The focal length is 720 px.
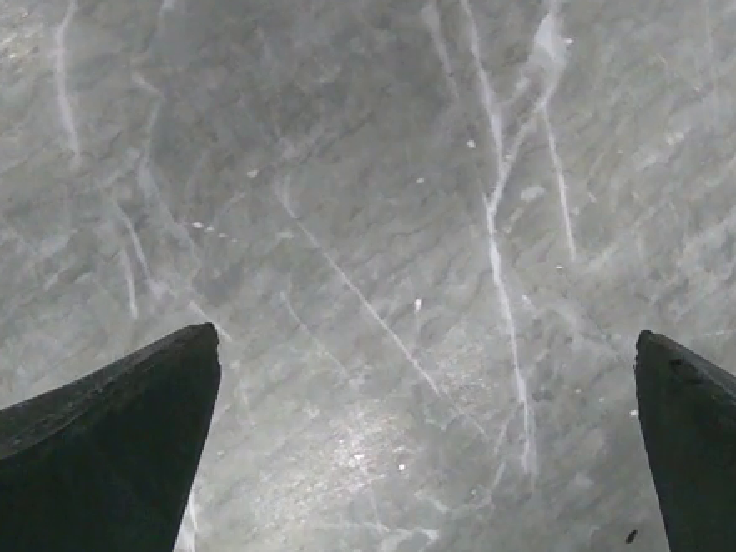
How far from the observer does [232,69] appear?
10.05 inches

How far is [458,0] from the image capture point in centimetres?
25.3

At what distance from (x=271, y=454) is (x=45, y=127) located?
140 millimetres

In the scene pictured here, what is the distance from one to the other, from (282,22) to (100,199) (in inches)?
3.47

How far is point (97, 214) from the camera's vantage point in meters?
0.262

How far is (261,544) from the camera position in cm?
28.5

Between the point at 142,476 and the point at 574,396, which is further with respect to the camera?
the point at 574,396

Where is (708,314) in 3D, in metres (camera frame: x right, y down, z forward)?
(0.137, 0.015, 0.276)

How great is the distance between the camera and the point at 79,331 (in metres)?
0.269

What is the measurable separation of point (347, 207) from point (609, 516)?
0.165 m

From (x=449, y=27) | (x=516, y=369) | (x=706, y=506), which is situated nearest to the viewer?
(x=706, y=506)

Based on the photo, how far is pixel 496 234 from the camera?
0.878 feet

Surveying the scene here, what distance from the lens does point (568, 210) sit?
0.876ft

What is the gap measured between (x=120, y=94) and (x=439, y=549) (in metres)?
0.208

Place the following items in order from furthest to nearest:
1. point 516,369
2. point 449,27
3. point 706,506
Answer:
point 516,369
point 449,27
point 706,506

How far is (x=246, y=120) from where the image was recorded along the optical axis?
0.847 ft

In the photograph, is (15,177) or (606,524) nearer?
(15,177)

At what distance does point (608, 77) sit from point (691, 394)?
0.182 meters

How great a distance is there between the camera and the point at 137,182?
10.27 inches

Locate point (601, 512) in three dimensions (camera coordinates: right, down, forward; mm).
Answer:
(96, 97, 288)

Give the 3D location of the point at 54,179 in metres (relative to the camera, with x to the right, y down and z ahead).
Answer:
(-0.107, -0.033, 0.260)

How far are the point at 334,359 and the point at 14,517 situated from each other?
0.619 ft

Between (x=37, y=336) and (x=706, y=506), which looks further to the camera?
(x=37, y=336)
